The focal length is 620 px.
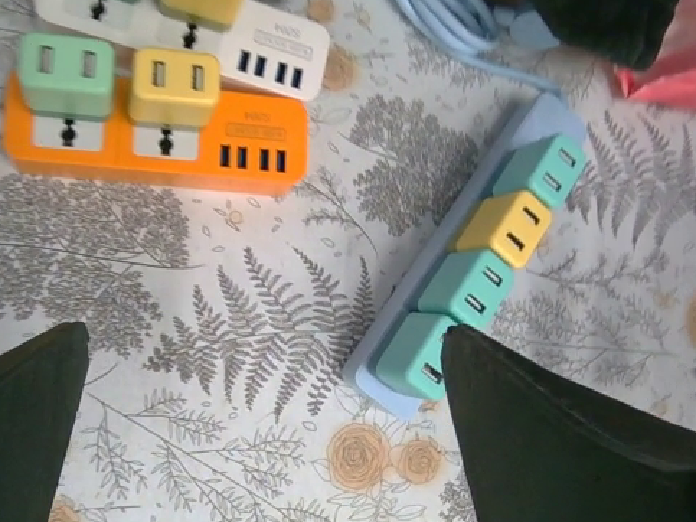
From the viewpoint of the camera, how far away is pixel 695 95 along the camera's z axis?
1.523 ft

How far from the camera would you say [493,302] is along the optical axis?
1.083 ft

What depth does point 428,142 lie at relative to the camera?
41.1 centimetres

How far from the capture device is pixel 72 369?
135 millimetres

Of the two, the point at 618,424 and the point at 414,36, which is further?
the point at 414,36

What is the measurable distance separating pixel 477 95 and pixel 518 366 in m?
0.342

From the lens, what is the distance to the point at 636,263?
0.466 m

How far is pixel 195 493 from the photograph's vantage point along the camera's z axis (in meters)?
0.333

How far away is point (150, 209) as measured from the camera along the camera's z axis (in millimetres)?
339

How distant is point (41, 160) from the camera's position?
11.49 inches

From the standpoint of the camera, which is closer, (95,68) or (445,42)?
(95,68)

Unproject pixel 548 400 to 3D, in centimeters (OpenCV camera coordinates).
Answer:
(3.1, 2.2, 10.1)

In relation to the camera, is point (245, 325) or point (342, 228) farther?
point (342, 228)

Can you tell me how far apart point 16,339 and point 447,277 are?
0.756 feet

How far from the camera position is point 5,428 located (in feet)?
0.325

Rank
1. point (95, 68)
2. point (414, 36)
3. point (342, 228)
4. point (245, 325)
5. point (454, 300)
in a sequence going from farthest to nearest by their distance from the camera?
point (414, 36) > point (342, 228) > point (245, 325) > point (454, 300) > point (95, 68)

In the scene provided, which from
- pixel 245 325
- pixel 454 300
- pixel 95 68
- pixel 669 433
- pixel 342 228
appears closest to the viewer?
pixel 669 433

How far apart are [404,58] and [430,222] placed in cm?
10.9

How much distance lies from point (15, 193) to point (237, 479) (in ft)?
0.650

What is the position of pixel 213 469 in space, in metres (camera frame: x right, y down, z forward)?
(-0.075, 0.116, 0.339)

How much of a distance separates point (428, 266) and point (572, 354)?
0.137 meters

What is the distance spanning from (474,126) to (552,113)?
0.159 ft

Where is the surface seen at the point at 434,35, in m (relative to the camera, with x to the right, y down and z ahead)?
(0.055, -0.146, 0.410)
